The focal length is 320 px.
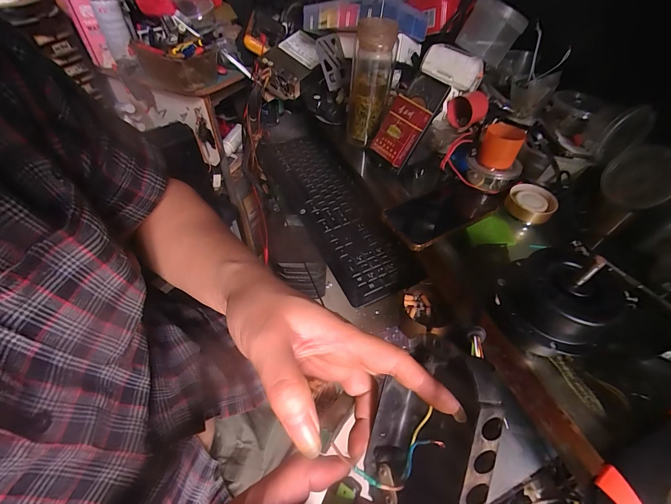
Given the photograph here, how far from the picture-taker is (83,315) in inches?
9.35

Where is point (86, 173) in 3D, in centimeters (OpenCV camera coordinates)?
(-19.5, -6.1, 24.7)

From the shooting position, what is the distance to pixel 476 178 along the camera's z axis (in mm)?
499

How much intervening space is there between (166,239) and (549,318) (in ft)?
1.259

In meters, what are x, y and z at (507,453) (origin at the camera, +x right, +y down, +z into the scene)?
(0.207, 0.243, 0.381)

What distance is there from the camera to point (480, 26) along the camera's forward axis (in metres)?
0.507

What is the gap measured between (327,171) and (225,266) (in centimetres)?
46.4

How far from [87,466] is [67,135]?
0.248 m

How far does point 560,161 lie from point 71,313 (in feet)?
1.977

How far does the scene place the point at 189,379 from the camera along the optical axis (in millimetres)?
332

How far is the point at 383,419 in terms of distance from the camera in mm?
231

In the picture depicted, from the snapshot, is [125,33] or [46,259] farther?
[125,33]

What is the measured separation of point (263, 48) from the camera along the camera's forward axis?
2.279ft

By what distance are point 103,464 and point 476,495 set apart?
27.2cm

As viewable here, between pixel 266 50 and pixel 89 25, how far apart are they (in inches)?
14.86

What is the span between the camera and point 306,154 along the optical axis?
28.24 inches

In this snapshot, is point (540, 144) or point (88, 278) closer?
point (88, 278)

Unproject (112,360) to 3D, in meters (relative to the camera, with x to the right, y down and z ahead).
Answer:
(-0.184, 0.090, 0.260)

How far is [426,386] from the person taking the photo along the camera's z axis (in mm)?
207

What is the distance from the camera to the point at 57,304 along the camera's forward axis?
0.220 metres

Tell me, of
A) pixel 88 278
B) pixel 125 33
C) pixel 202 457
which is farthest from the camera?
pixel 125 33

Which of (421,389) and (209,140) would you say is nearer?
(421,389)

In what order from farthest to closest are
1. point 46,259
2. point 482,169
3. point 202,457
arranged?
point 482,169
point 202,457
point 46,259
